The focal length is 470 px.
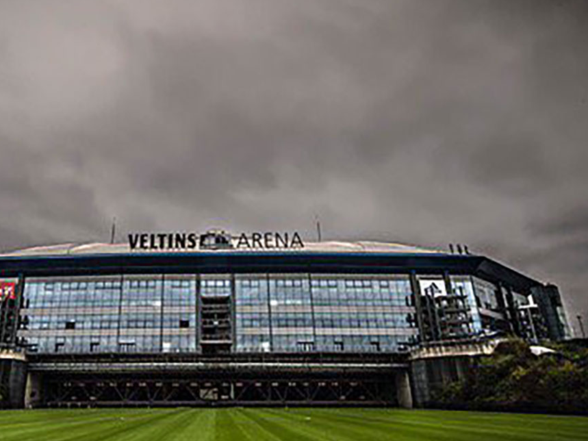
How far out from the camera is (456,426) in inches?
1088

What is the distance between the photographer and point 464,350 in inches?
2522

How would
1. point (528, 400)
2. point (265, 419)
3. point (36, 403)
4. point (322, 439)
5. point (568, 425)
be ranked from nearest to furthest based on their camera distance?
1. point (322, 439)
2. point (568, 425)
3. point (265, 419)
4. point (528, 400)
5. point (36, 403)

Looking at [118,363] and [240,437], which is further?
[118,363]

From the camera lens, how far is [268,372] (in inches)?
2870

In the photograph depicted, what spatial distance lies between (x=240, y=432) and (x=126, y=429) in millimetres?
6137

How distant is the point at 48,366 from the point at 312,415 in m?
44.7

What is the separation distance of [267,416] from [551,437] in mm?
24203

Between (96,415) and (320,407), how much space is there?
41.1 m

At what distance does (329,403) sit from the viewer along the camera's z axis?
81120 millimetres

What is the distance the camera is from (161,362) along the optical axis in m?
69.3

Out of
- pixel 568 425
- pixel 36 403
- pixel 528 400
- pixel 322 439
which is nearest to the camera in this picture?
pixel 322 439

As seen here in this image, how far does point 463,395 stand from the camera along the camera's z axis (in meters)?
55.8

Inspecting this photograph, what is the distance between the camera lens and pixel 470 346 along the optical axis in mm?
63496

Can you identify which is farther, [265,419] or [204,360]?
[204,360]

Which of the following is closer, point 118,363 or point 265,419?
point 265,419

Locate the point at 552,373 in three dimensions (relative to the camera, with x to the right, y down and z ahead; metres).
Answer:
(18.49, 11.14, 41.10)

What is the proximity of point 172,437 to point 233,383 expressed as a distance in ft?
205

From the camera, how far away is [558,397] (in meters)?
38.4

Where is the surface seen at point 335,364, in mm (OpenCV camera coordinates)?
(5053, 20811, 74138)

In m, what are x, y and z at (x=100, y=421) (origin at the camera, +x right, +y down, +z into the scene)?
(-13.13, 13.46, 31.28)

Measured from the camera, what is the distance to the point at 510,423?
28.9m

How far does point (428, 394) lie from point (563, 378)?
3020cm
